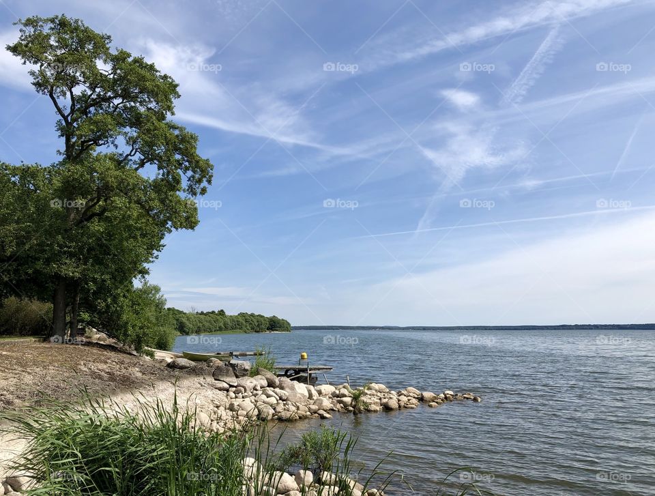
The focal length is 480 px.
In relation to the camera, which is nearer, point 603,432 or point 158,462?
point 158,462

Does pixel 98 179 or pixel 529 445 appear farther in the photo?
pixel 98 179

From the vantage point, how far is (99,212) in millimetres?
21641

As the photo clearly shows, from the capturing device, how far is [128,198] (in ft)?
70.7

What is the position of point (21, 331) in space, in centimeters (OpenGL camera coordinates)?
(-1816, -494, -2844)

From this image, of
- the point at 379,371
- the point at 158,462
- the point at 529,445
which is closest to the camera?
the point at 158,462

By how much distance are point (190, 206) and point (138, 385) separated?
34.9 ft

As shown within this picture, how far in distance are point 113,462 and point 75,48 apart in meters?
22.4

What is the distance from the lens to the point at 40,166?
73.8 ft

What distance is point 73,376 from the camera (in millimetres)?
14883

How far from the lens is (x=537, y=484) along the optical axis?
39.5 feet

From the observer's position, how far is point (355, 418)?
1953 centimetres

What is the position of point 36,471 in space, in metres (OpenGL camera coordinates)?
(-3.31, -2.54, -5.45)

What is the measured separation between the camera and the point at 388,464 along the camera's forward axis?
43.9ft

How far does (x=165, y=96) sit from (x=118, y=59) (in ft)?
8.46

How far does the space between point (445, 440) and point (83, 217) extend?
59.3 feet

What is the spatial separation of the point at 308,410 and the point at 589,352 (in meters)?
58.5

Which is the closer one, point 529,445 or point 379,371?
point 529,445

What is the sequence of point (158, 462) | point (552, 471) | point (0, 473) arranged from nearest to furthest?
point (158, 462), point (0, 473), point (552, 471)

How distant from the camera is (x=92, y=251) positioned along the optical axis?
21203 millimetres

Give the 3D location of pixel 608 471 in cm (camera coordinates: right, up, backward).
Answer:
(767, -610, -1306)

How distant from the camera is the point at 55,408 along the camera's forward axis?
6.18 metres

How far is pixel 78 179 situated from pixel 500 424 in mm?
19793
